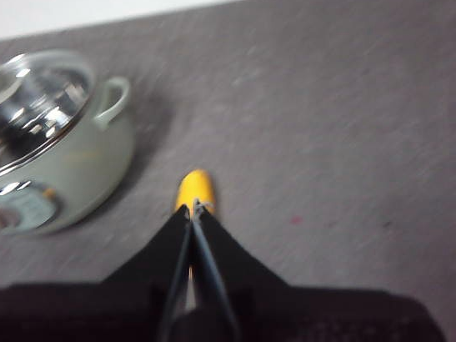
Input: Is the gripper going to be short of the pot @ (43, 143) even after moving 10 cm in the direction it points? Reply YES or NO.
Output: YES
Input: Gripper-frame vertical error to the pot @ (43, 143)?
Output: Move the gripper 7.4 cm down.
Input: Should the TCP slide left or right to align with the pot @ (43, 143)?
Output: It's left for the pot @ (43, 143).
